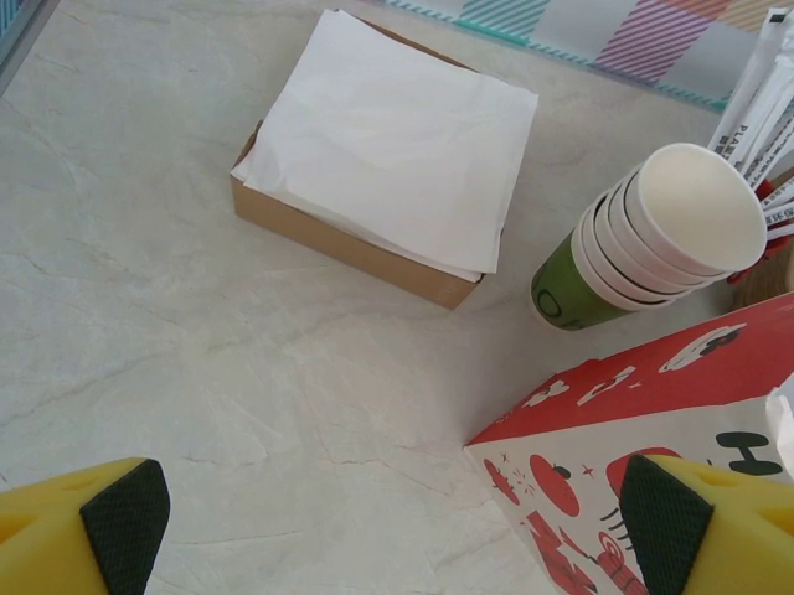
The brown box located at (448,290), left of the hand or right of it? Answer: right
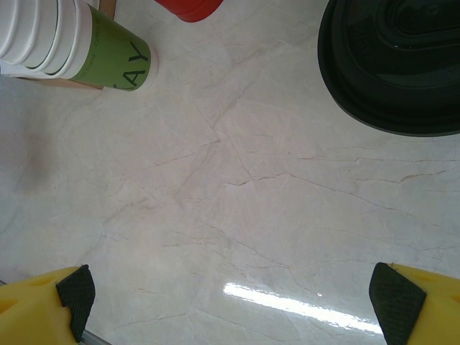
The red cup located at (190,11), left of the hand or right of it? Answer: left
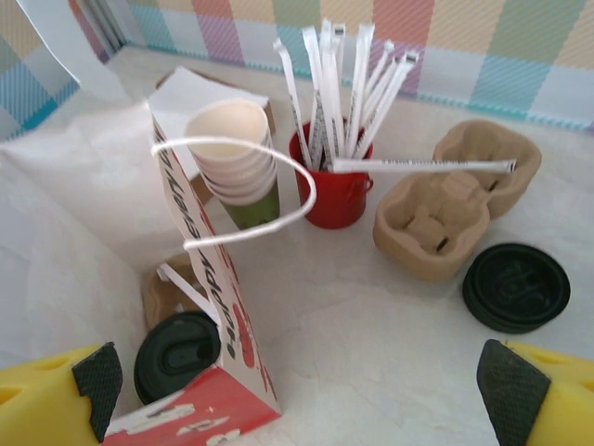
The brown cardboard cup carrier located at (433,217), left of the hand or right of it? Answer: right
